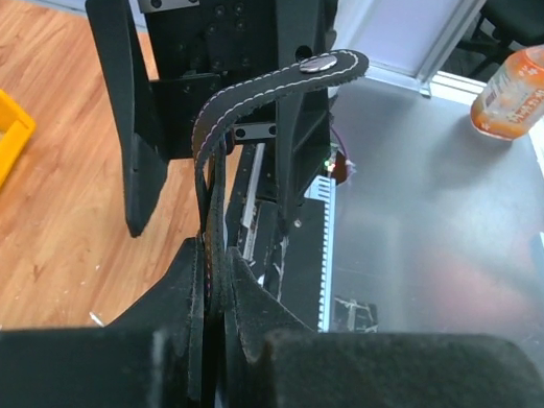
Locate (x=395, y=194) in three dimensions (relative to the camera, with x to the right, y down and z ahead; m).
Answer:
(0.190, -0.015, 0.732)

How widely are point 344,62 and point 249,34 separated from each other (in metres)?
0.12

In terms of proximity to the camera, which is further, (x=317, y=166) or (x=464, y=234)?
(x=464, y=234)

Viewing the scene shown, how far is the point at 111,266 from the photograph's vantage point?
0.54 metres

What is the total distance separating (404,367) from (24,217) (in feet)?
1.99

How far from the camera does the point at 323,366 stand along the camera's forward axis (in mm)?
33

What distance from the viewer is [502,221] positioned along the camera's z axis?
0.76 m

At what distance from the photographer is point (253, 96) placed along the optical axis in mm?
119

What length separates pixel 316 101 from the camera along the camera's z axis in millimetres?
239

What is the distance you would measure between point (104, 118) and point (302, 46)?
54.3cm

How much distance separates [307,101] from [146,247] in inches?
15.48

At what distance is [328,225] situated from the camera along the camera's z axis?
2.168ft

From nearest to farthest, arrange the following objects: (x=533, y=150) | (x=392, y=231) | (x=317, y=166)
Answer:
(x=317, y=166) < (x=392, y=231) < (x=533, y=150)

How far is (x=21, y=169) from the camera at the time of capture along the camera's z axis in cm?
58.3

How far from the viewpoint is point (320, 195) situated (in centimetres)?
69.0

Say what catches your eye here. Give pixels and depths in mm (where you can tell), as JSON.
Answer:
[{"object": "bottle", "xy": [525, 87], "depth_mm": 781}, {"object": "card holder", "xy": [215, 191]}]

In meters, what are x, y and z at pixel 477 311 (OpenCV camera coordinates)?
(0.275, 0.145, 0.644)

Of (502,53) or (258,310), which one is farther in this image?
(502,53)
